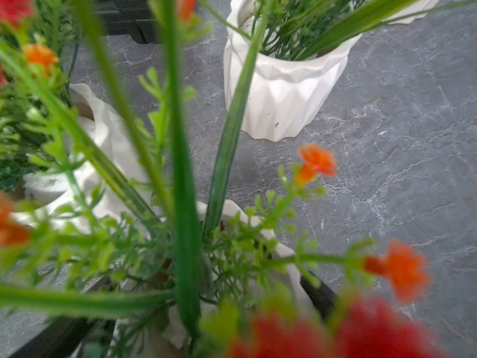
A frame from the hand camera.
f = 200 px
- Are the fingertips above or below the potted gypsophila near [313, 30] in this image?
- Below.
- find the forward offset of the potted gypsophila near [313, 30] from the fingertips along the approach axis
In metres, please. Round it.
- Approximately 0.07 m.
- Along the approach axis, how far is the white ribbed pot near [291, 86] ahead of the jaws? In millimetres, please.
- Approximately 77 mm.
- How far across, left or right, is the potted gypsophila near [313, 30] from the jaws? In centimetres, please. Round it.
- Right 6 cm.
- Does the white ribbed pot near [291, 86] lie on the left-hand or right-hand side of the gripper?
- Right.
